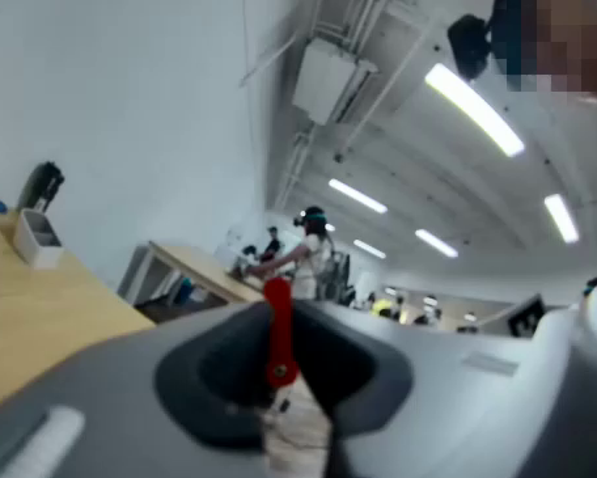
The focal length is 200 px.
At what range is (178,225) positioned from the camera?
1460mm

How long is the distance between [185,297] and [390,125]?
138.63 inches

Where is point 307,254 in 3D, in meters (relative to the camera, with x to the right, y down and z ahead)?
(0.063, 0.117, 1.468)

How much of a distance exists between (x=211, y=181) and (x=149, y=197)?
765mm

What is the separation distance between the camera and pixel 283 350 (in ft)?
0.360

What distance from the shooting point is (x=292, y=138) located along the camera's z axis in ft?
11.948

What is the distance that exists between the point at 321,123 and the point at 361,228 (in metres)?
4.320

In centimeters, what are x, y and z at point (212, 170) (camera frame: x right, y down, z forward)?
(-74.4, -58.1, 153.9)

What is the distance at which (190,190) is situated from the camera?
135.4 cm

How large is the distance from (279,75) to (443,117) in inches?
82.33

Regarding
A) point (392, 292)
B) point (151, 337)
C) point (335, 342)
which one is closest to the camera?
point (151, 337)

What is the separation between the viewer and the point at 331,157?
12.395ft

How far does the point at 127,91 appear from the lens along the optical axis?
1.441ft

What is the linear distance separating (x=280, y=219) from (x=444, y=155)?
4.598 meters

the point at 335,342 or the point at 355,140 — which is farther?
the point at 355,140

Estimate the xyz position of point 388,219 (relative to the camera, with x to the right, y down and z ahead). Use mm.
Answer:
(2343, -463, 4981)

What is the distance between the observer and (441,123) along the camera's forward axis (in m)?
2.029

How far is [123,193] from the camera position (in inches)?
28.33

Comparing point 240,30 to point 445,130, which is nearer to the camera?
point 240,30

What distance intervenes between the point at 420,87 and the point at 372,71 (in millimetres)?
881

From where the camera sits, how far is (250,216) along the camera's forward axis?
14.783ft

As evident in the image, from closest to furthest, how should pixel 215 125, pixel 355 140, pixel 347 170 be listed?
pixel 215 125
pixel 355 140
pixel 347 170

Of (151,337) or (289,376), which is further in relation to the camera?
(289,376)
